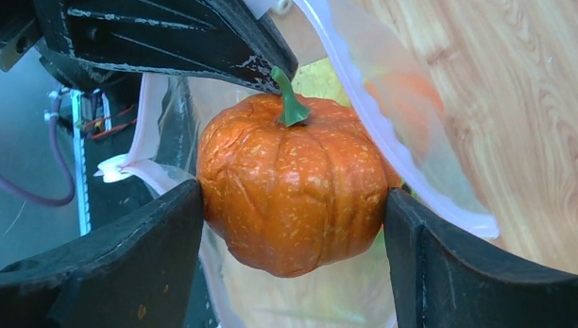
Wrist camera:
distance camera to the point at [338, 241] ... 13.3cm
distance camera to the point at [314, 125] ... 14.4cm
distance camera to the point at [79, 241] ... 9.4cm
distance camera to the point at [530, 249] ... 37.2cm
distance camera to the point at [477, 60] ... 43.1cm
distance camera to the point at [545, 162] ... 39.1cm
